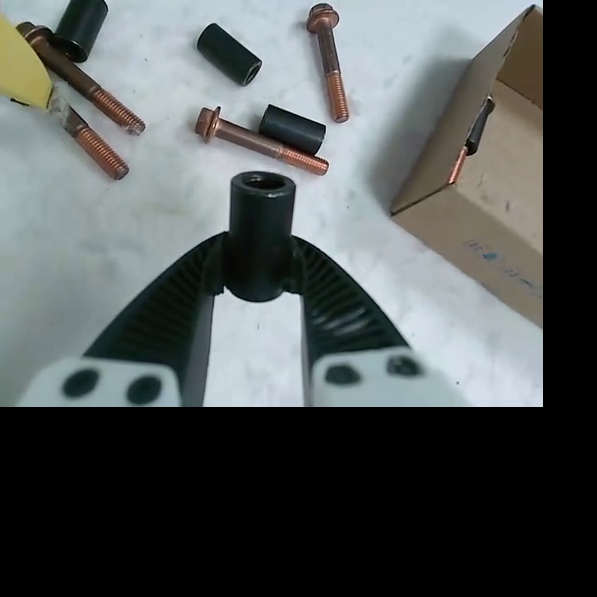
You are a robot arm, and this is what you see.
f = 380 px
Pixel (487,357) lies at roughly 192mm from the camera.
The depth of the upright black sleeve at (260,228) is 113mm.
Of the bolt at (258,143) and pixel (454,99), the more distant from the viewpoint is pixel (454,99).
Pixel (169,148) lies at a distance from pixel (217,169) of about 27mm.
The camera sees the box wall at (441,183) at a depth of 172mm.
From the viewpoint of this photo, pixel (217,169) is 196mm away.
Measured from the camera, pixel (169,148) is 195mm away.
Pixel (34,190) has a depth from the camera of 173mm.
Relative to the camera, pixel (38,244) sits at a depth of 165mm.
